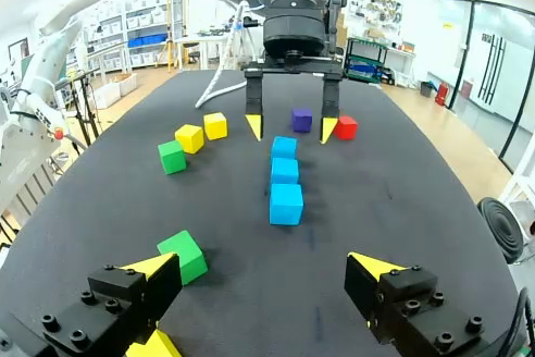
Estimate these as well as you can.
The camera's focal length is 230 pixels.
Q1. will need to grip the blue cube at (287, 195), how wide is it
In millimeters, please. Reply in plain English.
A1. Around 31 mm, I'd say.

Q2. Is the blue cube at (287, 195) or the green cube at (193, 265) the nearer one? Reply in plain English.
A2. I'd say the green cube.

